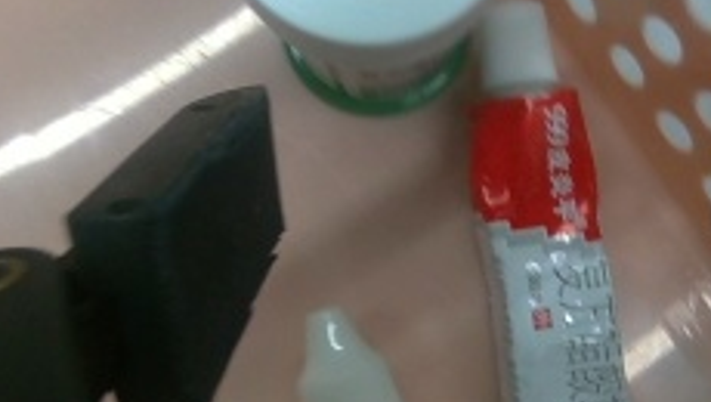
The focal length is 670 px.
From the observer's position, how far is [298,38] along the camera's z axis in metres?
0.09

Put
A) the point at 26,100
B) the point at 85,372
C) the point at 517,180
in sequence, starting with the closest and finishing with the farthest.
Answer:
1. the point at 85,372
2. the point at 517,180
3. the point at 26,100

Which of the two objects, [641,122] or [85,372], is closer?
[85,372]

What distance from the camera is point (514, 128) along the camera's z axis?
4.75 inches

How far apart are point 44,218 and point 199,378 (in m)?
0.08

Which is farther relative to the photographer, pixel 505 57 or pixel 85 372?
pixel 505 57

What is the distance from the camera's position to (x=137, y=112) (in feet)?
0.48

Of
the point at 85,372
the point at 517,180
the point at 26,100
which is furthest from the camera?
the point at 26,100

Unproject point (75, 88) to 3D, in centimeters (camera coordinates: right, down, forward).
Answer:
(-5.6, -2.3, 14.6)

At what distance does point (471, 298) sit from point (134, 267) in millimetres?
80

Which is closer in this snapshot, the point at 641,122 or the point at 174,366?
the point at 174,366

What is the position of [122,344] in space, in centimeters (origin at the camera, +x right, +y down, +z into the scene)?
(-2.5, 1.5, 7.8)

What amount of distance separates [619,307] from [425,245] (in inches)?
1.71

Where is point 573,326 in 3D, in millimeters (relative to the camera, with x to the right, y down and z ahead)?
(41, 24, 122)

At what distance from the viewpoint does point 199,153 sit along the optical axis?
86 millimetres

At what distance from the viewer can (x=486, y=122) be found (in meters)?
0.12

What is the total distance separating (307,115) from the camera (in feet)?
0.47

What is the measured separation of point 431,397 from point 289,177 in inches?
2.11

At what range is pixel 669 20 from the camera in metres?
0.10

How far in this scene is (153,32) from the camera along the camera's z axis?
0.477ft

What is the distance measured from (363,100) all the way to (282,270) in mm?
38

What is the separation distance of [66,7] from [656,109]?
12.0 cm

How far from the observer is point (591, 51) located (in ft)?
0.41
